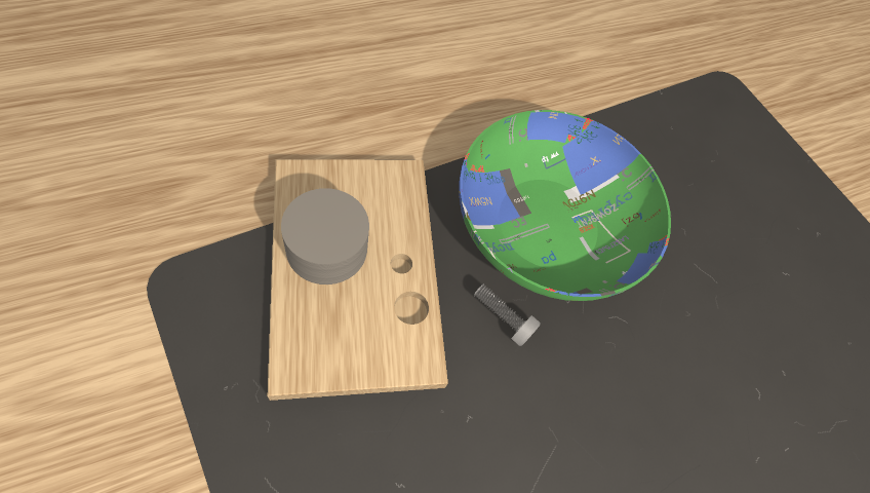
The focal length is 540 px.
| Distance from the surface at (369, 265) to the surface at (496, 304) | 2.6 inches |
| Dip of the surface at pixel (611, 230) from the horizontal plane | 27° |
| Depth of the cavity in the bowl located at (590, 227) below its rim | 1.1 inches |
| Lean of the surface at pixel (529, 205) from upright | 90° |
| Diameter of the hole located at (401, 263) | 0.4 inches |
